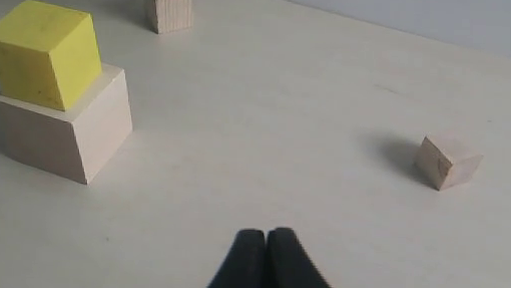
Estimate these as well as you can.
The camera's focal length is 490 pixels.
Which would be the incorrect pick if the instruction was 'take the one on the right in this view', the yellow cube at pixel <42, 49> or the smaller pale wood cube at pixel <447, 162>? the yellow cube
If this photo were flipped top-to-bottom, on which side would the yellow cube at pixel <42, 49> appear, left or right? left
